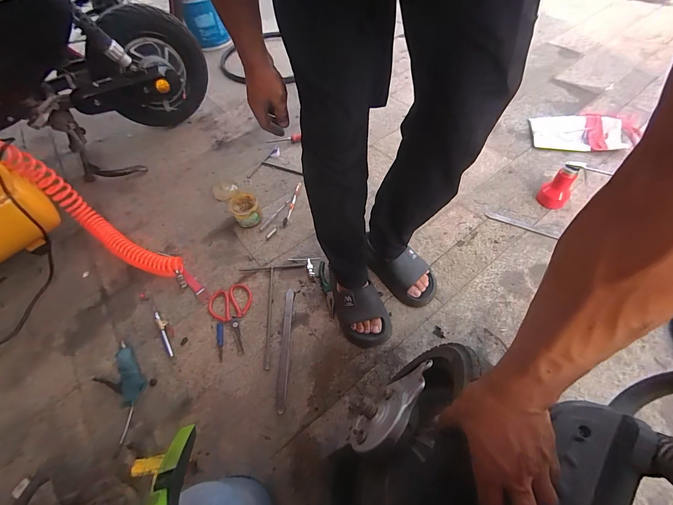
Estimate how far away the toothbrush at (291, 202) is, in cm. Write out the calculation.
Opposite edges: (299, 183), (283, 227)
True span parallel to the image plane ≈ 15.3 cm
Apparent span = √((299 − 283)² + (227 − 183)²) = 47 px
Focal length ≈ 310 px
Distance = focal length × true span / apparent span = 310 × 15.3 / 47 = 100.9 cm
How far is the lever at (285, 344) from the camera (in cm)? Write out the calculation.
Opposite edges: (291, 288), (279, 414)
True span parallel to the image plane ≈ 30.5 cm
Apparent span = √((291 − 279)² + (414 − 288)²) = 127 px
Distance = focal length × true span / apparent span = 310 × 30.5 / 127 = 74.4 cm
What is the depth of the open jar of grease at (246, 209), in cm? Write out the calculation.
Opposite edges: (244, 191), (244, 228)
True span parallel to the image plane ≈ 11.6 cm
Apparent span = 228 − 191 = 37 px
Distance = focal length × true span / apparent span = 310 × 11.6 / 37 = 97.2 cm
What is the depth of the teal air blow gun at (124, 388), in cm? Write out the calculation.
Opposite edges: (122, 341), (114, 455)
True span parallel to the image plane ≈ 25.5 cm
Apparent span = √((122 − 114)² + (455 − 341)²) = 114 px
Distance = focal length × true span / apparent span = 310 × 25.5 / 114 = 69.3 cm
